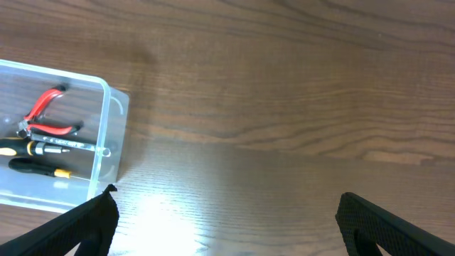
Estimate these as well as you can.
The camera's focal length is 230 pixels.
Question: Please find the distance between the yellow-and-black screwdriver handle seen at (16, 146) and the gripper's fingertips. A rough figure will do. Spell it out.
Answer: Four hundred forty-nine millimetres.

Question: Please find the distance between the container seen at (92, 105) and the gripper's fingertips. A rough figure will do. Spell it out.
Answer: Three hundred eighty-eight millimetres.

